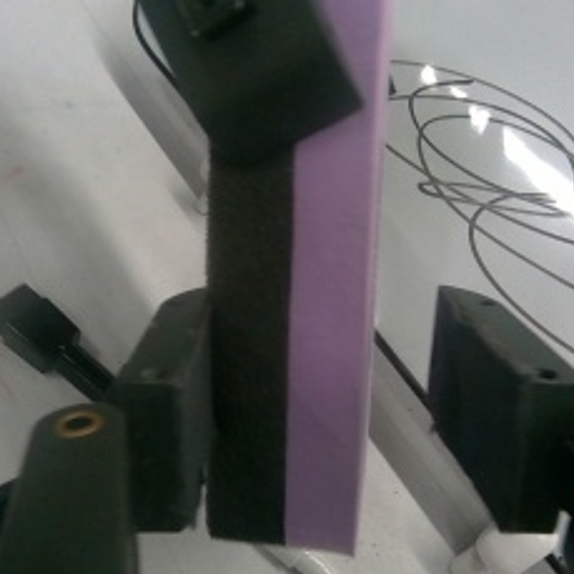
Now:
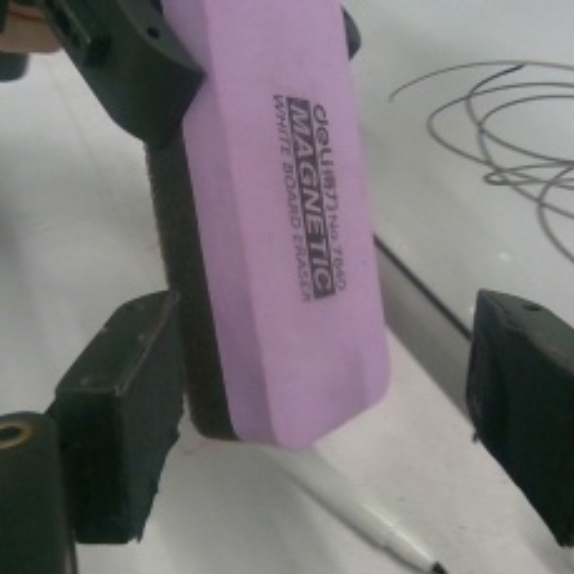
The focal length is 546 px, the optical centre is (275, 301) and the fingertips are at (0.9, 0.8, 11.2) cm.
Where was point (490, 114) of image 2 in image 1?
[432, 121]
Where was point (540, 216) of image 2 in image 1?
[471, 237]
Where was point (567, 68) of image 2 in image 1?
[516, 98]
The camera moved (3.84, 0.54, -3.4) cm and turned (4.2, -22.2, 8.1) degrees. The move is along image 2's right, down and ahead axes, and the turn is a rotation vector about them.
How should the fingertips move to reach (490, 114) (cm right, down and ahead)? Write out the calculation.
Match in image 1: (432, 121)
Lens distortion: small
Corrected for the turn = (432, 121) rotated by (-4.2, 22.2, -8.1) degrees = (664, 92)
Shift in x = 664 - 490 = 174 px
Pixels from centre = 664 - 275 = 389 px
Depth = (focal length · move right - pixels from centre · move ahead) / shift = (546 · 3.84 - 389 · (-3.4)) / 174 = (2096.64 - (-1322.6)) / 174 = 3419.24 / 174 = 19.7 cm
Right of the camera = (x - centre x) · depth / focal length = (490 - 275) · 19.7 / 546 = 7.8 cm
Down from the camera = (y - centre y) · depth / focal length = (114 - 301) · 19.7 / 546 = -6.7 cm
From the fingertips = (right, down, depth) - fingertips = (7.8, -6.7, 19.7) - (0.9, 0.8, 11.2) = (6.9, -7.5, 8.5) cm
Would the fingertips close on that exact spot? no
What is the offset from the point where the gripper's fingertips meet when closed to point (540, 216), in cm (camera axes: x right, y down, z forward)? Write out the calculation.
Match in image 1: (471, 237)
Lens distortion: small
Corrected for the turn = (471, 237) rotated by (-4.2, 22.2, -8.1) degrees = (749, 215)
Shift in x = 749 - 540 = 209 px
Pixels from centre = 749 - 275 = 474 px
Depth = (focal length · move right - pixels from centre · move ahead) / shift = (546 · 3.84 - 474 · (-3.4)) / 209 = (2096.64 - (-1611.6)) / 209 = 3708.24 / 209 = 17.7 cm
Right of the camera = (x - centre x) · depth / focal length = (540 - 275) · 17.7 / 546 = 8.6 cm
Down from the camera = (y - centre y) · depth / focal length = (216 - 301) · 17.7 / 546 = -2.8 cm
From the fingertips = (right, down, depth) - fingertips = (8.6, -2.8, 17.7) - (0.9, 0.8, 11.2) = (7.7, -3.6, 6.5) cm
Would the fingertips close on that exact spot? no
